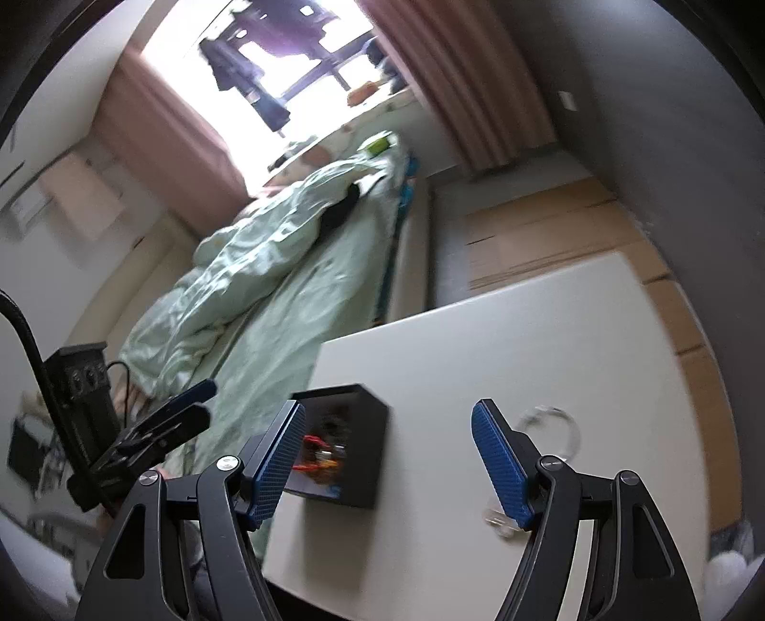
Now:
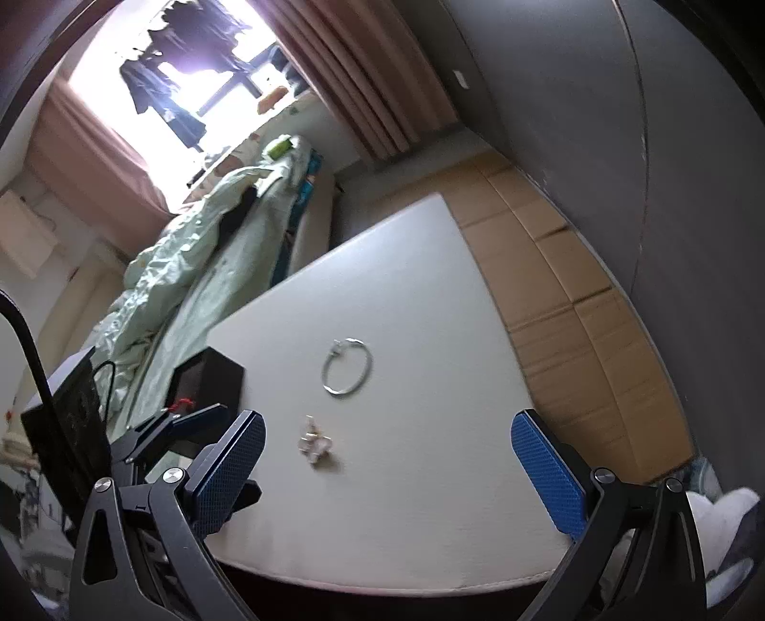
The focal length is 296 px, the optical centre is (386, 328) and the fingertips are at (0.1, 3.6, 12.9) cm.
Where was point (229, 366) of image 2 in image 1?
[376, 407]
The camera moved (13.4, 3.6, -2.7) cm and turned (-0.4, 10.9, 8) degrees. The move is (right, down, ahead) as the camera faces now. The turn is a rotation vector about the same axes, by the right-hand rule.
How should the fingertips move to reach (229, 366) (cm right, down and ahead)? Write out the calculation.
Same point in image 1: (376, 407)
Lens distortion: too large to triangulate
Depth by eye ≈ 31.4 cm
Right of the camera ≈ -18.7 cm
Down from the camera ≈ 4.5 cm
From the fingertips = (right, down, depth) − fingertips = (-18.7, 4.5, 31.4) − (0.1, 3.6, 12.9) = (-18.8, 0.9, 18.5) cm
Would closing now pinch that exact spot? no
